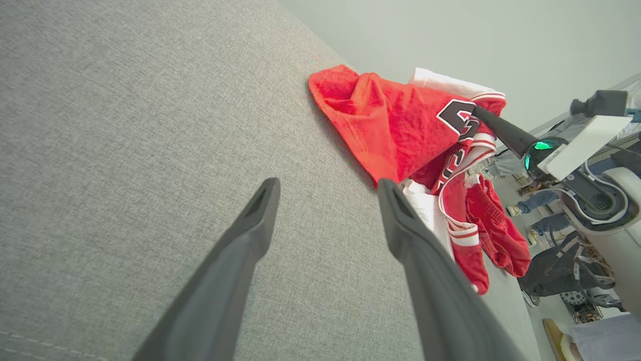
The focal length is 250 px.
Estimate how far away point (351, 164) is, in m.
0.260
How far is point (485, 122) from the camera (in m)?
0.288
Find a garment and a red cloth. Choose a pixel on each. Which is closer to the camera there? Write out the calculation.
Garment: pixel (412, 133), depth ≈ 29.5 cm
Red cloth: pixel (506, 248), depth ≈ 39.9 cm
Compare the depths: 29.5 < 39.9
Closer to the camera: garment
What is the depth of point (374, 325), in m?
0.208
